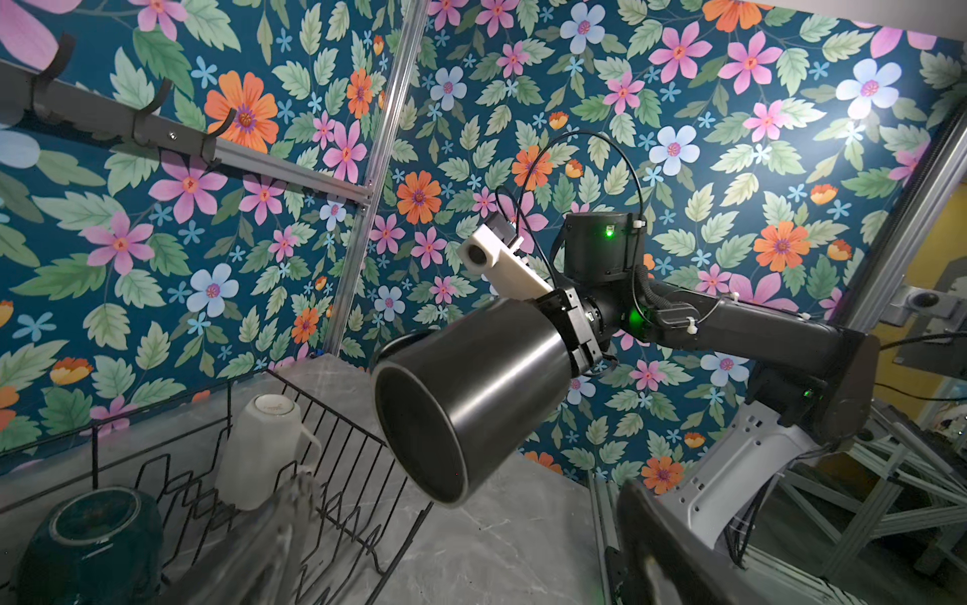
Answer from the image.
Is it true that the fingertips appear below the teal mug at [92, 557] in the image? Nope.
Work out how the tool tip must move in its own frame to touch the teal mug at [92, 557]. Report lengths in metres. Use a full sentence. The arm brings its fingertips to the teal mug at [92, 557] by translating the gripper 0.255 metres to the left, 0.162 metres down and 0.077 metres forward.
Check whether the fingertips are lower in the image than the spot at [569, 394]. Yep.
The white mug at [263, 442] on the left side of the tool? Yep.
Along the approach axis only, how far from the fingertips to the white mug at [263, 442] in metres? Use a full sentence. Along the tool axis, the white mug at [263, 442] sits beyond the tool tip by 0.232 metres.
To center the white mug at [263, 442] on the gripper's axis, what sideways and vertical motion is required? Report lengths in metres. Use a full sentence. The sideways and vertical offset from the gripper's axis to the white mug at [263, 442] is 0.232 metres to the left and 0.225 metres down.
